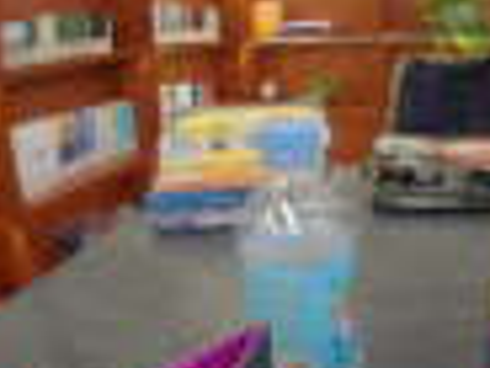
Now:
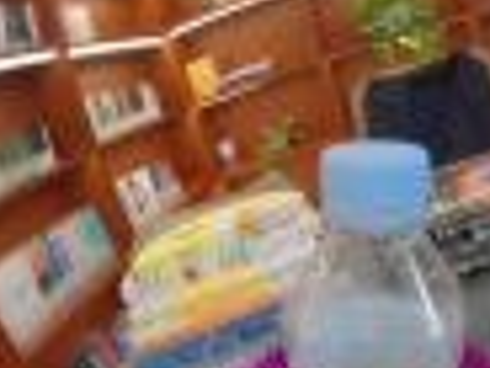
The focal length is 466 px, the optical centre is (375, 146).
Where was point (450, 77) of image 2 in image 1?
[482, 77]
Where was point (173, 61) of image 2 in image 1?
out of view
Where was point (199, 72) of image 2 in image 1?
[264, 11]
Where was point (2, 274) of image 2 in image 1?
[31, 131]
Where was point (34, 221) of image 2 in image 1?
[74, 96]
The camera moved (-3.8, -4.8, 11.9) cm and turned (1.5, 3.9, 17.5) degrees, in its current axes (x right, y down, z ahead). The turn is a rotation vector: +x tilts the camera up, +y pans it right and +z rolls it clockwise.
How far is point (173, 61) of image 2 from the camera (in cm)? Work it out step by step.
In image 1: out of view, so can't triangulate
Depth by eye ≈ 243.3 cm
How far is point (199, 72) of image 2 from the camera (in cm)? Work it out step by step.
In image 1: (264, 11)
Lens distortion: too large to triangulate
Depth by eye ≈ 247.3 cm
